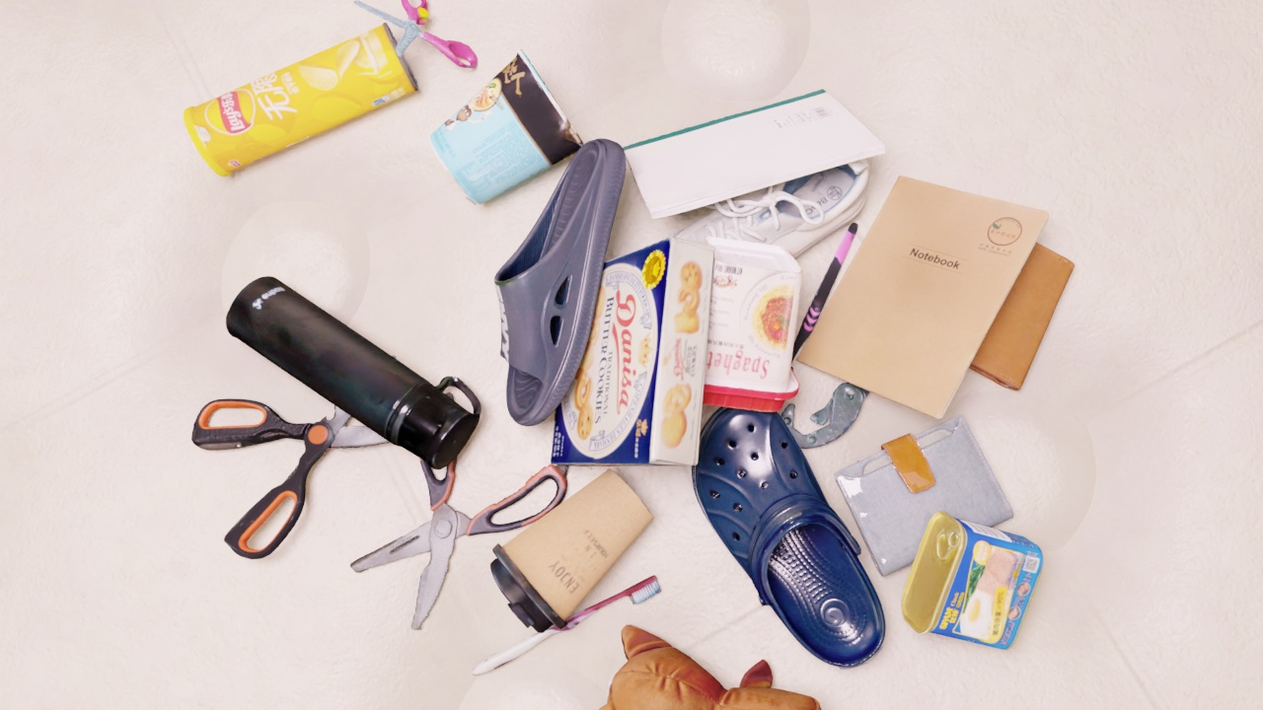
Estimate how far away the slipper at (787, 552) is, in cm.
78.3
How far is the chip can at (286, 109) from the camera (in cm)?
88.4
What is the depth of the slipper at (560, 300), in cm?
80.7
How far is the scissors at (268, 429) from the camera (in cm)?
85.1
